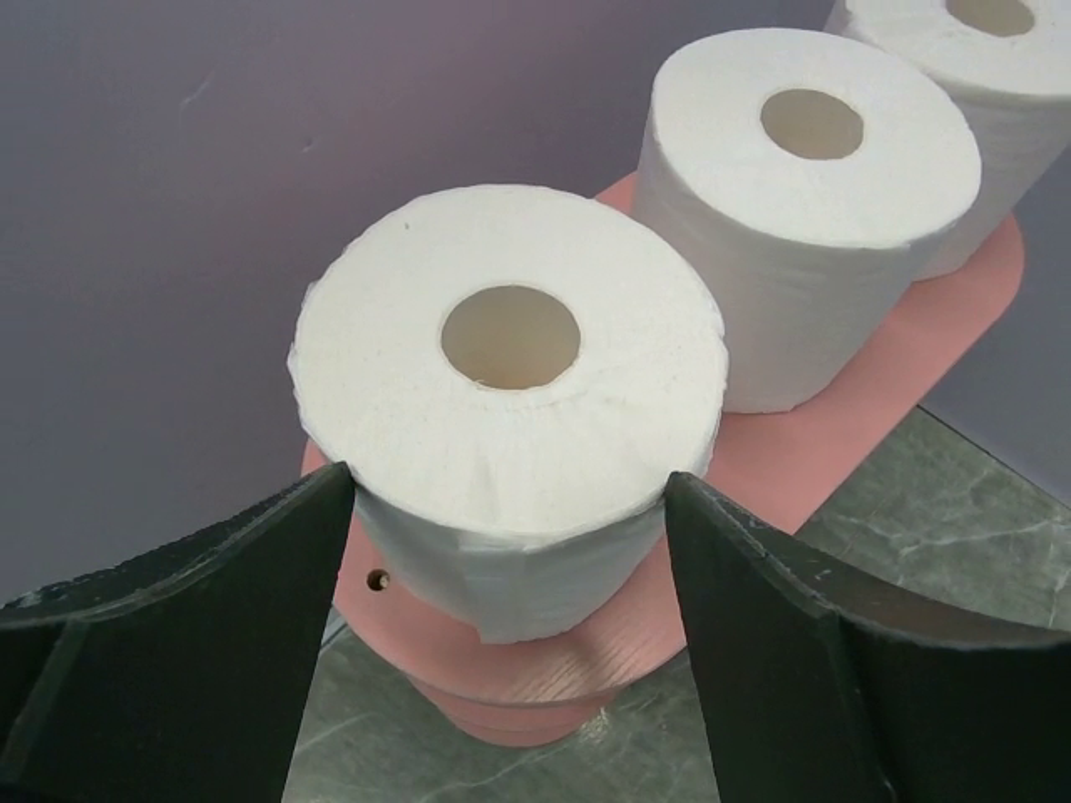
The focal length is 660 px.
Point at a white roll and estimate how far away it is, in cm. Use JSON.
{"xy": [809, 168], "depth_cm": 20.7}
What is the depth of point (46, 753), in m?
0.06
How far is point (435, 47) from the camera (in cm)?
28.6
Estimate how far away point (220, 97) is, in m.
0.23
